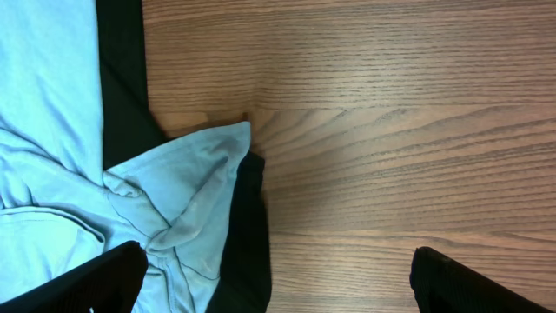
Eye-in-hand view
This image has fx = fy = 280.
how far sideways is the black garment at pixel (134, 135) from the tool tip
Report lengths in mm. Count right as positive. -137
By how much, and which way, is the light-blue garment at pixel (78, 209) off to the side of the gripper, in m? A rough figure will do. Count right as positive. -0.20
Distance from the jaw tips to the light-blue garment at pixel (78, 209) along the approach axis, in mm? 159
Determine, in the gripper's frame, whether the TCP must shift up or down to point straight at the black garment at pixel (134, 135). down
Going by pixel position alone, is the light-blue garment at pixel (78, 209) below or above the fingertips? above
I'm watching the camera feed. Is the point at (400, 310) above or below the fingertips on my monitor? below
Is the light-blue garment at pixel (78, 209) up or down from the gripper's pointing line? down
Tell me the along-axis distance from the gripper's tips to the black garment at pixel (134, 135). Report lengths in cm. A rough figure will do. 18
